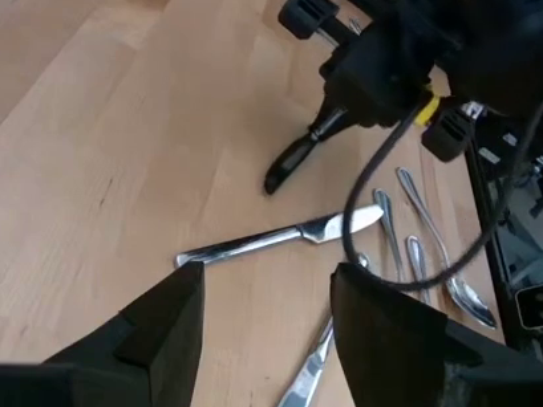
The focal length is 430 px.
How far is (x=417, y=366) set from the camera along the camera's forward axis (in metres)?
0.067

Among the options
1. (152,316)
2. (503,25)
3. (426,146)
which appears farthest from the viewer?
(426,146)

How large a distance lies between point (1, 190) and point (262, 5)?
0.378 metres

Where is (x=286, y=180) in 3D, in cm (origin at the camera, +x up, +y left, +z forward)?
(1.9, -1.1, 36.9)

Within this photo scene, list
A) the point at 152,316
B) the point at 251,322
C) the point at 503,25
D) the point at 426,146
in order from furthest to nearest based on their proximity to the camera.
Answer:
the point at 426,146 → the point at 251,322 → the point at 503,25 → the point at 152,316

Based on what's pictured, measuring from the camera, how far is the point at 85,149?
10.52 inches

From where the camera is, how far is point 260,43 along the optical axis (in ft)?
1.489

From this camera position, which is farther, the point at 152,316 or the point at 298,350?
the point at 298,350

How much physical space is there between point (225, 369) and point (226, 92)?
23.6cm

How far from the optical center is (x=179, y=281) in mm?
89

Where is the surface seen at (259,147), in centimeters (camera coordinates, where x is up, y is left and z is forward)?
(4.7, 1.1, 36.9)

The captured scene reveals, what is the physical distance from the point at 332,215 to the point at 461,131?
0.116m

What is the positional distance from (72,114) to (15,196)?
2.97 inches

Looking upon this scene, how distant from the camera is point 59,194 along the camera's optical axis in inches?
9.49

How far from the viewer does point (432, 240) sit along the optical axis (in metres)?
0.454

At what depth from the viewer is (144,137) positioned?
0.988 ft

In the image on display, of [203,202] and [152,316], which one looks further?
[203,202]

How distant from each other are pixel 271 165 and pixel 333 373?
0.169 meters

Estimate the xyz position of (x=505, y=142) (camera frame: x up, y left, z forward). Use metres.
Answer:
(0.108, -0.409, 0.818)

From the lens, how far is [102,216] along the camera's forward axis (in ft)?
0.824

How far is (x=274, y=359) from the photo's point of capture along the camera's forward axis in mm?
274

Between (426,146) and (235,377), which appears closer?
(235,377)

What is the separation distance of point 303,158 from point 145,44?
16.5 centimetres
